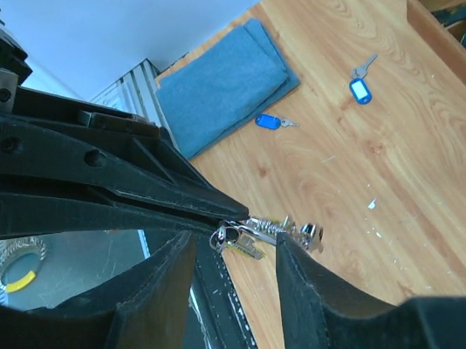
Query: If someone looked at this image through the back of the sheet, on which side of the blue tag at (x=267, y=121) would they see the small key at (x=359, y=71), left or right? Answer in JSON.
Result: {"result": "left"}
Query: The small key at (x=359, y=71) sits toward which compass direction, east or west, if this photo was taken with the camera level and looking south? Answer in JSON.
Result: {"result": "west"}
